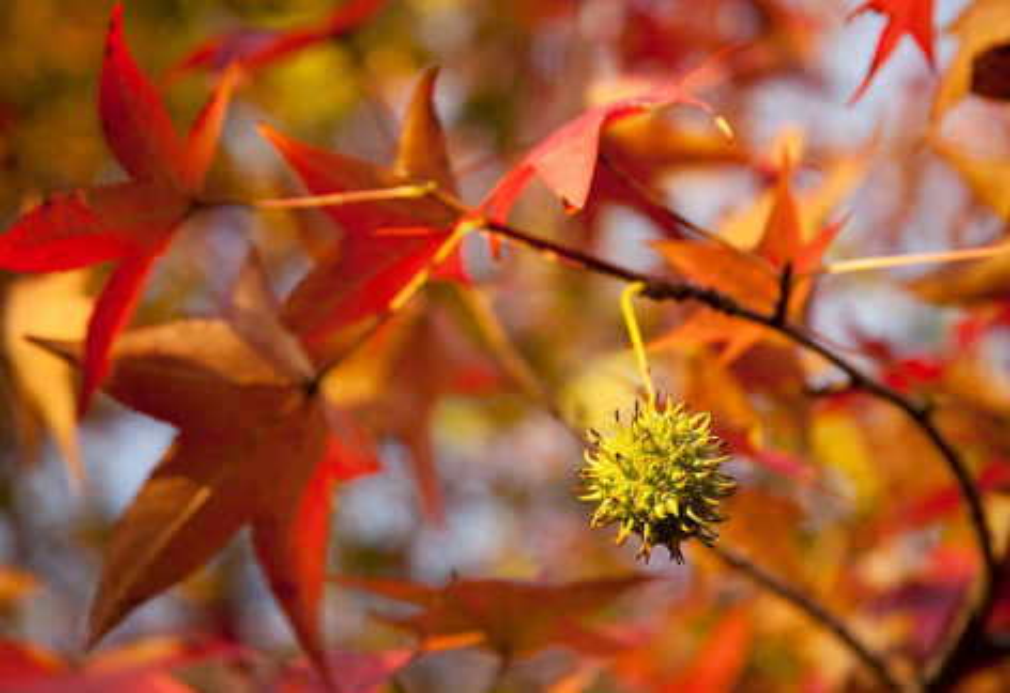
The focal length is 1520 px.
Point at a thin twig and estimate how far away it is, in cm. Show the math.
Location: (803, 341)
Edge pixels: (491, 221), (1000, 567)
Span in the image = √((1000 - 491)² + (567 - 221)²) = 615 px
Actual span ≈ 13.3 cm
Distance from the camera = focal length × actual span / span in the image = 1520 × 13.3 / 615 = 32.9 cm
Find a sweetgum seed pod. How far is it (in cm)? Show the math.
Location: (657, 478)
Edge pixels: (591, 428), (717, 535)
Span in the image = √((717 - 591)² + (535 - 428)²) = 165 px
Actual span ≈ 3.4 cm
Distance from the camera = focal length × actual span / span in the image = 1520 × 3.4 / 165 = 31.3 cm
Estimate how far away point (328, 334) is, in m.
0.346
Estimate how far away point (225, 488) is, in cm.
33.5
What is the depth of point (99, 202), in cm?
32.2
